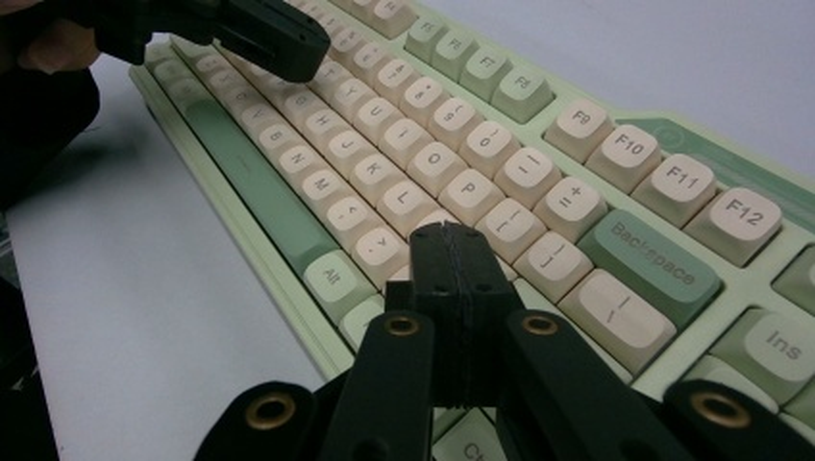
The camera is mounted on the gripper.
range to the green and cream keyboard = 119 mm.
